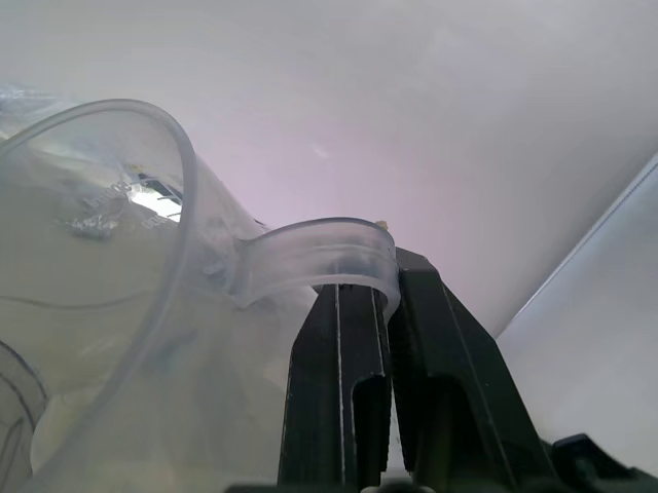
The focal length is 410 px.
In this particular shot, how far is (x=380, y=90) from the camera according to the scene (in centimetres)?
60.2

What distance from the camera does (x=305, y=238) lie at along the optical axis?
7.9cm

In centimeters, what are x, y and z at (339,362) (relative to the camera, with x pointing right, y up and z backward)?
(0.2, -1.8, -6.3)

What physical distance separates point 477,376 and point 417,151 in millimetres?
636

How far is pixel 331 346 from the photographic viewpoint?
0.065 m

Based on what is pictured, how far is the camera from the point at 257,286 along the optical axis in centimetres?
8.1

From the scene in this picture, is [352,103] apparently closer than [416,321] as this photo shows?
No

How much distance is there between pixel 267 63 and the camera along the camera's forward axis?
58.0 cm

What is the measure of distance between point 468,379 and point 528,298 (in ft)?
2.733

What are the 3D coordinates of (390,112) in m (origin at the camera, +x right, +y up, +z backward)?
(0.101, 0.207, -0.622)

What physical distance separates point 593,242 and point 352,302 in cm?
82.1

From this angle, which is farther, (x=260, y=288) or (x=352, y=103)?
(x=352, y=103)

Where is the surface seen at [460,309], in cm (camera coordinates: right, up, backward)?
(2.4, -1.1, -7.1)

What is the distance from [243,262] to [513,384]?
0.178 feet

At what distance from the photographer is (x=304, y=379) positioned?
2.43 inches

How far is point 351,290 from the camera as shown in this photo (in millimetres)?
74

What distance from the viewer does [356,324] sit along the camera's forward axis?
6.8cm

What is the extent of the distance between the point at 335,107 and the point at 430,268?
1.917ft

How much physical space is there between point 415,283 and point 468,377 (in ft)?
0.064

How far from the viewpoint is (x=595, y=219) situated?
71.0 centimetres
